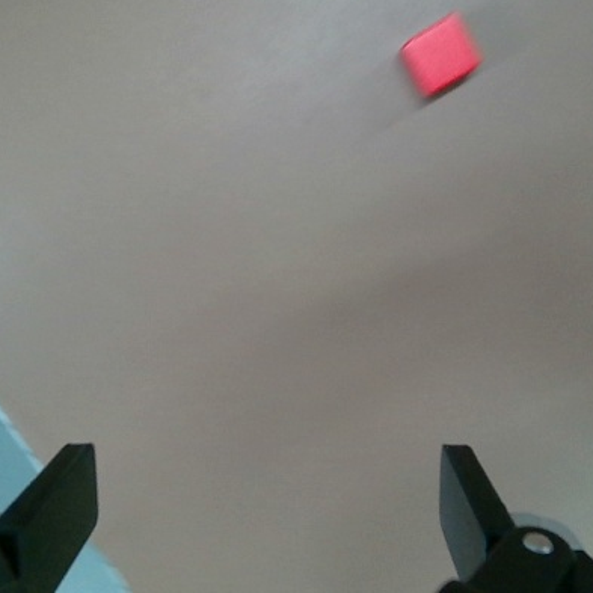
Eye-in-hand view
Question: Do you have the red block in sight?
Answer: yes

